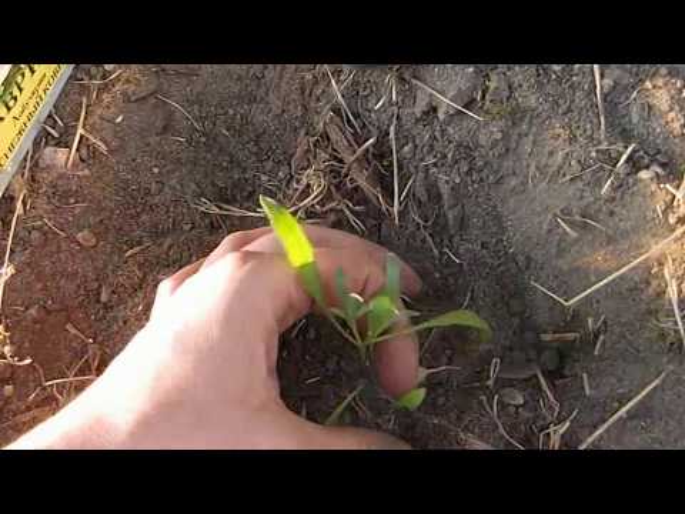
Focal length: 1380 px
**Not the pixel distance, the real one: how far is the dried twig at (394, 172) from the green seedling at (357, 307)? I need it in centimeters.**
About 9.9 cm

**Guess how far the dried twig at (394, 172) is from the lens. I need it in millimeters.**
About 645 mm

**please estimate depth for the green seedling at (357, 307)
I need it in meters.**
About 0.568 m

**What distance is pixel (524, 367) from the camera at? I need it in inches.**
About 23.6 in

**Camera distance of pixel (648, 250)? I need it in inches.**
About 23.2 in

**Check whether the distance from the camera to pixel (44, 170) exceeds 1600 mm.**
No

